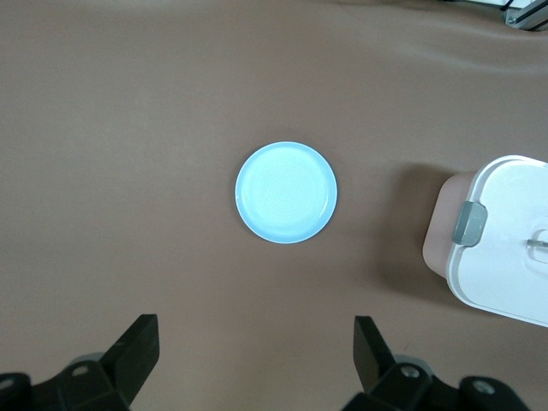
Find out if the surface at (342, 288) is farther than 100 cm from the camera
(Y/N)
N
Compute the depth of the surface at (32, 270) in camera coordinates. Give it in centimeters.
61.1 cm
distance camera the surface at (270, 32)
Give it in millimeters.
600 mm
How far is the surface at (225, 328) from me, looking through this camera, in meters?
0.640 m
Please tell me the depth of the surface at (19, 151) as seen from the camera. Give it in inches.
23.3 in
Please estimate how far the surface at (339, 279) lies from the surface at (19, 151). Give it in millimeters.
636 mm
